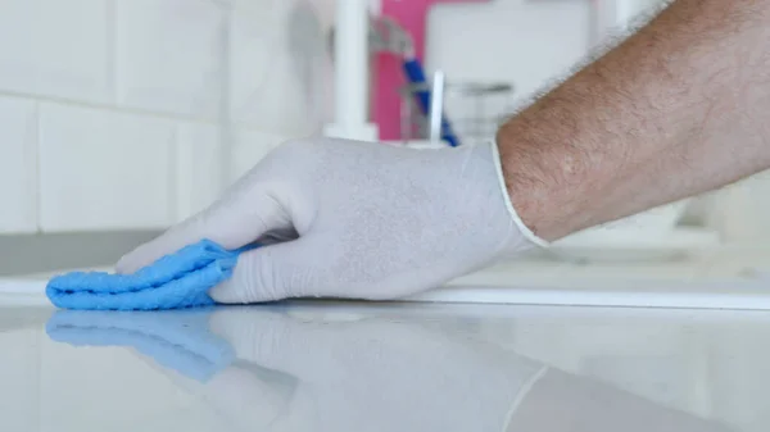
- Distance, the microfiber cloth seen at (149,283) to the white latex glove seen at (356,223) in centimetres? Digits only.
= 10.6
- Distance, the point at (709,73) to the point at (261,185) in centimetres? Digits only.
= 22.5
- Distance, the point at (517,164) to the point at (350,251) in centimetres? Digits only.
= 9.3
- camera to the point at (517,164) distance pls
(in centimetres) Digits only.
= 63.7
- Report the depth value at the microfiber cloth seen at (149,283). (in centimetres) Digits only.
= 63.8
